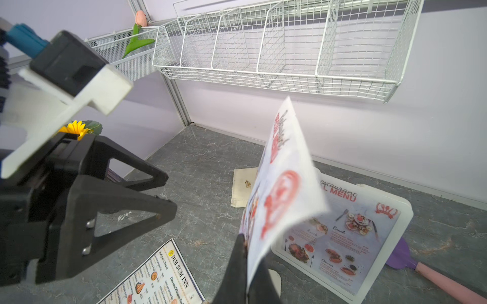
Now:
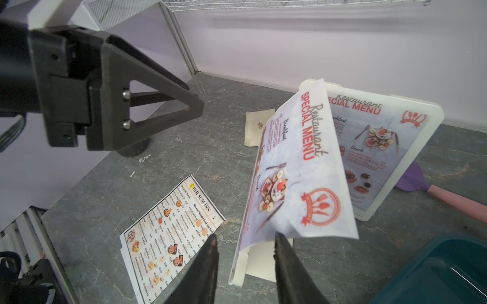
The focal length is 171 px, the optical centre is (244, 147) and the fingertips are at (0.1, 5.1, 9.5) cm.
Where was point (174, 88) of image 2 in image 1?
[144, 203]
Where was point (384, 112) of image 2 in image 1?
[359, 200]
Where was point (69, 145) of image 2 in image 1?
[13, 283]
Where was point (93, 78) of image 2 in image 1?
[57, 212]
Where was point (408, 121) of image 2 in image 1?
[382, 212]
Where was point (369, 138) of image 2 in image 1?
[349, 222]
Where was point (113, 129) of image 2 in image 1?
[69, 259]
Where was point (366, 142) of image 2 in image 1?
[346, 225]
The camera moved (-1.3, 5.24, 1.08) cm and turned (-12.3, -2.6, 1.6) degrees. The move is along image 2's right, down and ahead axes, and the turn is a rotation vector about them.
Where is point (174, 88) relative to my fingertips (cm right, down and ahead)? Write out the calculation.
Same point in image 1: (144, 203)
Lens distortion: small, but non-square pixels can throw off triangulation
Depth ≈ 13.8 cm
Right of the camera ≈ -5.7 cm
Down from the camera ≈ -4.5 cm
Offset = (right, down, depth) − fingertips = (-5.7, -4.5, 13.8) − (0.1, 5.1, 9.5) = (-5.8, -9.6, 4.3) cm
Is that point where the fingertips would close? no
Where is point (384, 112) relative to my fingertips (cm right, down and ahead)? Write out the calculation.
Same point in image 1: (359, 200)
Lens distortion: small, but non-square pixels can throw off triangulation
Depth ≈ 20.6 cm
Right of the camera ≈ 16.9 cm
Down from the camera ≈ -4.0 cm
Offset = (right, down, depth) − fingertips = (16.9, -4.0, 20.6) − (0.1, 5.1, 9.5) = (16.8, -9.1, 11.1) cm
Is that point where the fingertips would close? no
